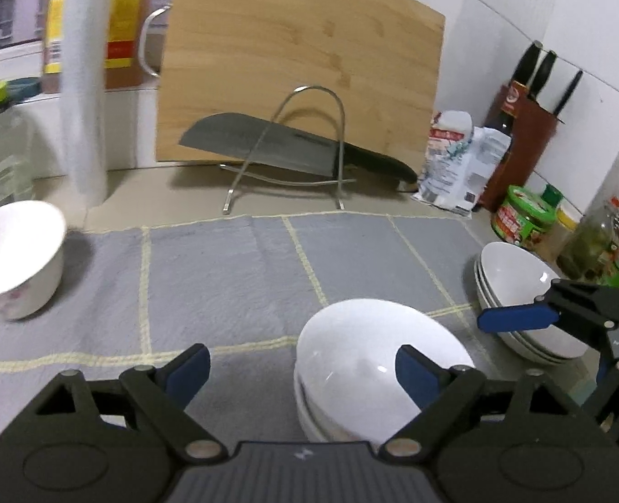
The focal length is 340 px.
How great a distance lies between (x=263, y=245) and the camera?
0.336m

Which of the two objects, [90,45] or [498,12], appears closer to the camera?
[90,45]

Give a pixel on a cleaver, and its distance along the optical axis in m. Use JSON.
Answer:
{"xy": [280, 145], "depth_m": 0.355}

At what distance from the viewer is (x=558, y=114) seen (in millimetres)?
495

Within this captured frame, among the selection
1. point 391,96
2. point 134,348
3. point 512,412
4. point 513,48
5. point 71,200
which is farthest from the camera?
point 513,48

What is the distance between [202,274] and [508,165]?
53.0cm

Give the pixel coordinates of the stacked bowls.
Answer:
[367,364]

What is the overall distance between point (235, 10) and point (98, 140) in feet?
0.634

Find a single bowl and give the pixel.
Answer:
(7, 264)

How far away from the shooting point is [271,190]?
0.424 metres

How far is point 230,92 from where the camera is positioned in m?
0.316

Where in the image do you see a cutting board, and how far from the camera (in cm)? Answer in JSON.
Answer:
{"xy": [298, 73], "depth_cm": 33.7}

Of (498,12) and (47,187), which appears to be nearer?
(47,187)

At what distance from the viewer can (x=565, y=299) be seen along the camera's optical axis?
0.174 m

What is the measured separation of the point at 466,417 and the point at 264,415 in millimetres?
162

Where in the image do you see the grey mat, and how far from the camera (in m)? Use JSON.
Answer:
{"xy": [225, 273], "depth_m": 0.294}

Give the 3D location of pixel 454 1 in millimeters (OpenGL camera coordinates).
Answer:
(236, 411, -405)

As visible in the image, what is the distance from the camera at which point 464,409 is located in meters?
0.071

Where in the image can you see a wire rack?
(312,145)

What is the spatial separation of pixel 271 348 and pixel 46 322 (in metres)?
0.182

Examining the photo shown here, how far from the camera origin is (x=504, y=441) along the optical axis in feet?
0.180

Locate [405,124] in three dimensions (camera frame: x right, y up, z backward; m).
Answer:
(0.129, 0.171, -0.423)

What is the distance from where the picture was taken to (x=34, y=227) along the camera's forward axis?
22.4 cm
